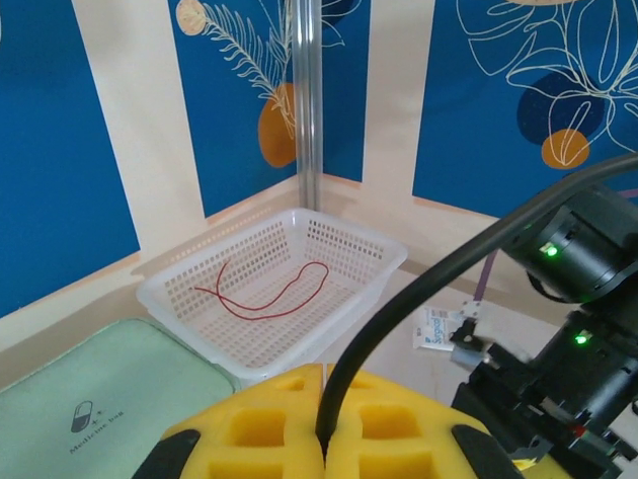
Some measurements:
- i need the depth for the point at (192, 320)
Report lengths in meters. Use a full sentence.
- The point at (192, 320) lies at roughly 0.622 metres from the camera.
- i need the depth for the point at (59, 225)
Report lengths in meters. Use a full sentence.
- The point at (59, 225) lies at roughly 0.495 metres from the camera.
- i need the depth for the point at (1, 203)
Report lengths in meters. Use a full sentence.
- The point at (1, 203) lies at roughly 0.438 metres from the camera.
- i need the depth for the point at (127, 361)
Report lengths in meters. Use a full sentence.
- The point at (127, 361) lies at roughly 0.462 metres from the camera.
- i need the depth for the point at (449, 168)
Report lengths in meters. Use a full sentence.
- The point at (449, 168) lies at roughly 0.698 metres from the camera.
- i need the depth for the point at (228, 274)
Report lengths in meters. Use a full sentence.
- The point at (228, 274) lies at roughly 0.673 metres from the camera.
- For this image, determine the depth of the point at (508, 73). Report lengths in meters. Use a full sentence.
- Seen from the camera, the point at (508, 73) lies at a depth of 0.583 metres.
